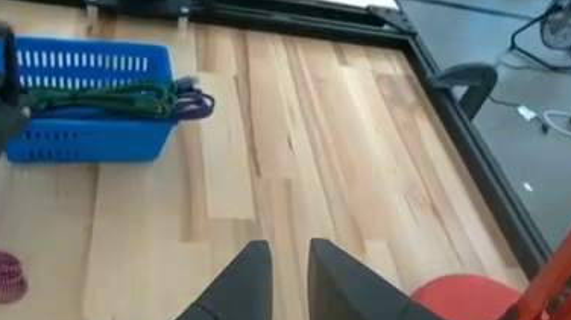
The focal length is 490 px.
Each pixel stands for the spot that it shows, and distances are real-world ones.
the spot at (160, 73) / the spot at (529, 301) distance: 0.36 m.
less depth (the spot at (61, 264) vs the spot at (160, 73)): The spot at (61, 264).
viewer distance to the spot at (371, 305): 0.07 m.
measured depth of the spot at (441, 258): 0.46 m.
